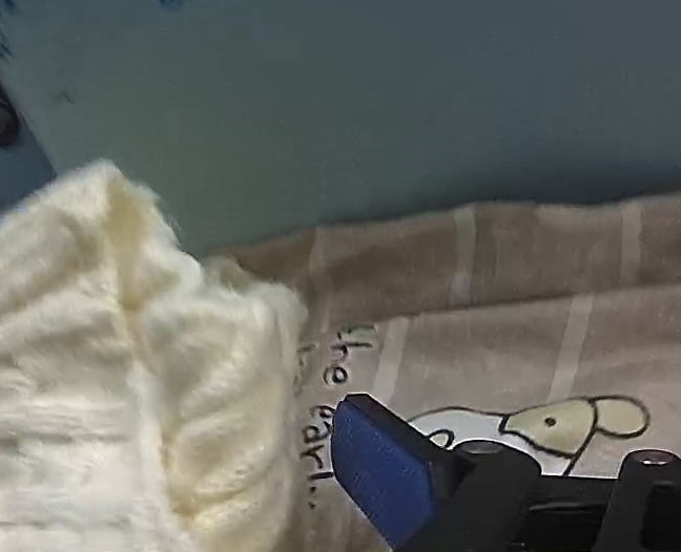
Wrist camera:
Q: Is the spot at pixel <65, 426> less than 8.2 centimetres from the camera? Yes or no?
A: No.
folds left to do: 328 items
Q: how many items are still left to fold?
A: 328 items
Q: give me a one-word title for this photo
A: bedding
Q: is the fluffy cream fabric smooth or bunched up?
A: it's bunched up in thick folds.
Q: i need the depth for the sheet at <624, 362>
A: 18.9 centimetres.
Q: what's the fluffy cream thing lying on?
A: a beige striped cloth with a cartoon print
